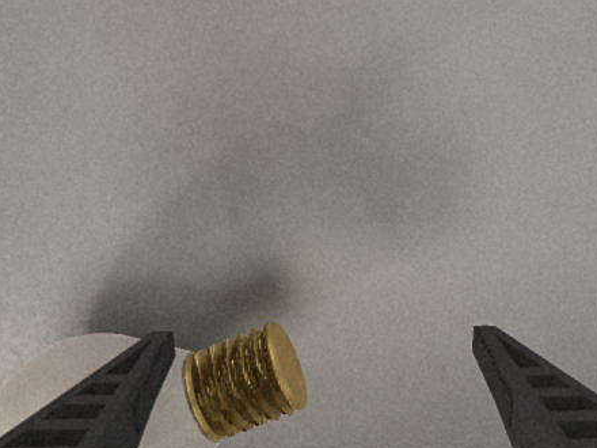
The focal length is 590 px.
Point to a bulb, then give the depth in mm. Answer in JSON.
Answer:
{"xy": [178, 416], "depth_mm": 151}

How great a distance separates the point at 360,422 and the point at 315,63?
0.399 ft

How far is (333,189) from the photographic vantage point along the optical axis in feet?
0.58

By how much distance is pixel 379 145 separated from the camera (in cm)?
17.1

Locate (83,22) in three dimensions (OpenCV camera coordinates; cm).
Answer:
(-5.8, -5.4, 16.1)

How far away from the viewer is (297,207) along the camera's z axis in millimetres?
178

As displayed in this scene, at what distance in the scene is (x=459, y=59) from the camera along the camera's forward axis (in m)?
0.16

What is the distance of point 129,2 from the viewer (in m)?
0.16

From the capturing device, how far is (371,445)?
20.6cm

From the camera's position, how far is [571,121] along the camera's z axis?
16.9 centimetres

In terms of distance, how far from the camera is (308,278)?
0.18 metres

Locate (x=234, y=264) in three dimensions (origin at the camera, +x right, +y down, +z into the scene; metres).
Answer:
(-0.020, 0.012, 0.184)
